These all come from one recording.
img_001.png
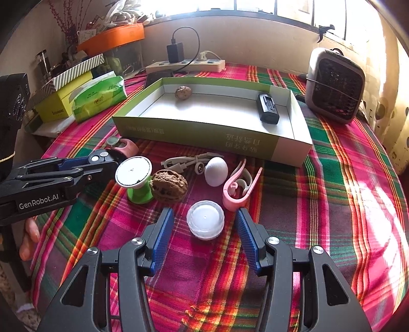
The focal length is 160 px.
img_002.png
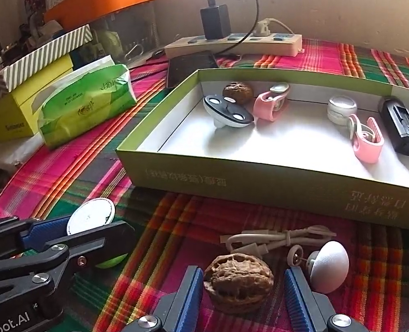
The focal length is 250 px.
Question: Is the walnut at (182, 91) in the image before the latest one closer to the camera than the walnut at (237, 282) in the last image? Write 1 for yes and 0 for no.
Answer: 0

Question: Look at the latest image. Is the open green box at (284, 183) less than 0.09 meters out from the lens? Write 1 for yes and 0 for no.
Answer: 0

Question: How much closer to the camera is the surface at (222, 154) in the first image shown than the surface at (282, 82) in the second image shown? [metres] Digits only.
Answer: 0.064

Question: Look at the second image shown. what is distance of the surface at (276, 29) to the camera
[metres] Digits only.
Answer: 0.460

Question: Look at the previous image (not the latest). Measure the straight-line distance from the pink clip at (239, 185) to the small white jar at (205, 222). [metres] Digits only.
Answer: 0.046

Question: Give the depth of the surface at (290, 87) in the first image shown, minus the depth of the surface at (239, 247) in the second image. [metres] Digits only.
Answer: 0.189

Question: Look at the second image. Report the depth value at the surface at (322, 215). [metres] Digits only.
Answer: 0.138

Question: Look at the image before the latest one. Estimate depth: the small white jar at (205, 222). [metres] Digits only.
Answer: 0.107

